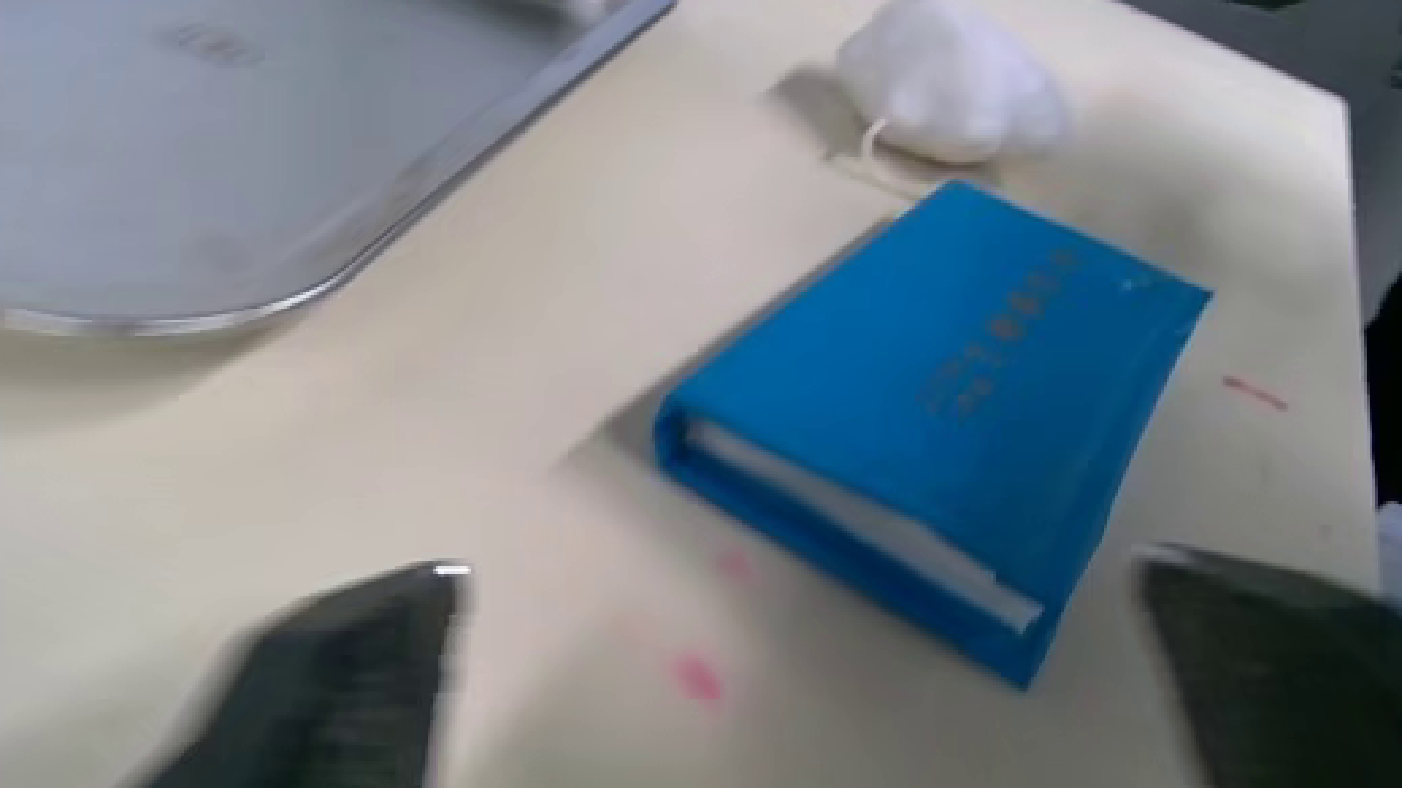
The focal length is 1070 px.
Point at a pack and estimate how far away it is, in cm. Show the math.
Pixel: (945, 412)
Endpoints: (763, 319), (1116, 491)
Apparent span = √((1116 − 763)² + (491 − 319)²) = 393 px
Actual span ≈ 8.3 cm
Distance = focal length × actual span / apparent span = 1070 × 8.3 / 393 = 22.6 cm
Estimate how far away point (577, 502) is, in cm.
20.9
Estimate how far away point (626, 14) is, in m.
0.37
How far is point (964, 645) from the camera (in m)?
0.20
